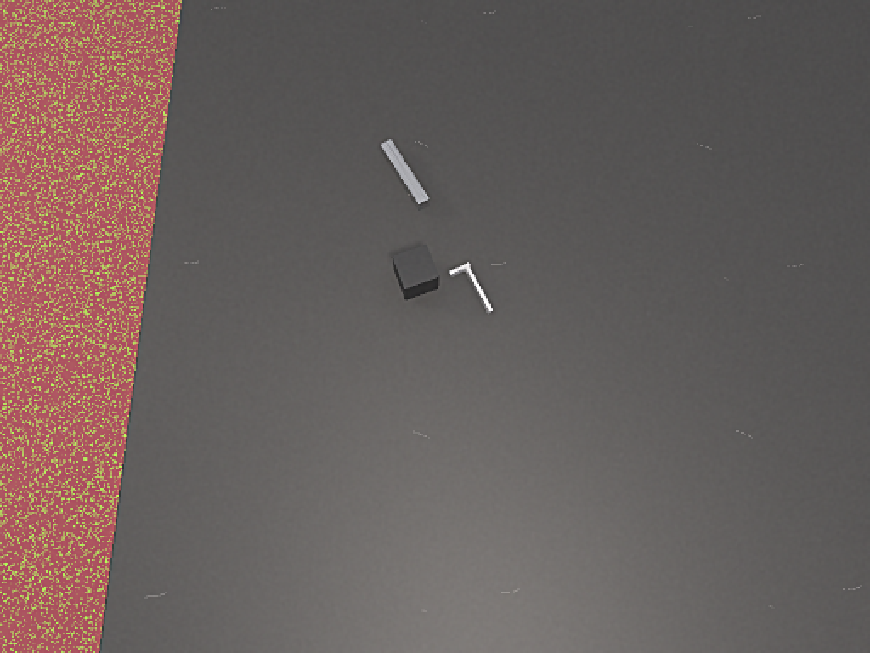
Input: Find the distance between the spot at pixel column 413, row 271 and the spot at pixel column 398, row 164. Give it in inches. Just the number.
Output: 3.9
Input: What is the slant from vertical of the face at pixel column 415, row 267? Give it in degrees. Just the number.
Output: 90
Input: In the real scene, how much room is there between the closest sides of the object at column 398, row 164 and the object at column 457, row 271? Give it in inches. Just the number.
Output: 2.2
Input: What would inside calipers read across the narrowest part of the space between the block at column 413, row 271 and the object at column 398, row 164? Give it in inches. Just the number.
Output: 1.6
